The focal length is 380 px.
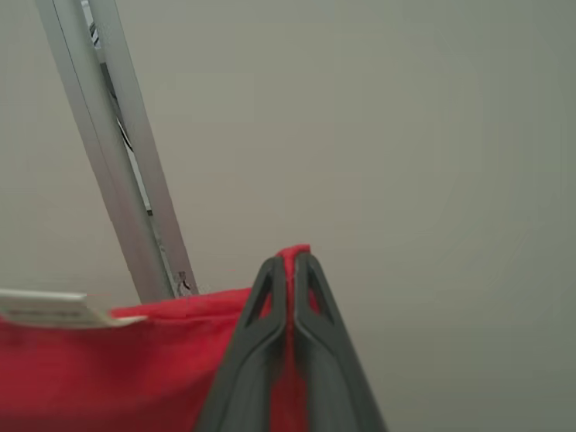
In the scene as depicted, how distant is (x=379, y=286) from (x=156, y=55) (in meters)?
0.306

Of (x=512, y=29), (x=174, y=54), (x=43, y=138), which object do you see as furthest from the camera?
(x=43, y=138)

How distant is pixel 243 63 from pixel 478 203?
0.246 meters

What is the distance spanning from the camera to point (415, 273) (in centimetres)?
37.9

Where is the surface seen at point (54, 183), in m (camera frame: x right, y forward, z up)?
(-0.245, 0.397, 0.035)

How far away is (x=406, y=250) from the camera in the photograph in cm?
37.3

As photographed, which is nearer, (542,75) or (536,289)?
(542,75)

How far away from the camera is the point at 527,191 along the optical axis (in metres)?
0.341

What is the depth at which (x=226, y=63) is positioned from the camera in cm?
33.8

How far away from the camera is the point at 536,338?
0.385 metres

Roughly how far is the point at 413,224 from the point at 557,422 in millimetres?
297

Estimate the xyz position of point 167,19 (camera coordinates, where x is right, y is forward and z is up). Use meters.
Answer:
(-0.104, 0.334, 0.170)

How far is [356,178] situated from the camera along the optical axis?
0.356 meters

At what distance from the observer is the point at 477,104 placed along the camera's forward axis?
32.4 centimetres

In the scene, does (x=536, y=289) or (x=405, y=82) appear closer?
(x=405, y=82)

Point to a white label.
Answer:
[49,308]

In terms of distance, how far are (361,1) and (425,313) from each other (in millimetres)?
298

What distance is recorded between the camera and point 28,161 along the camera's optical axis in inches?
15.41
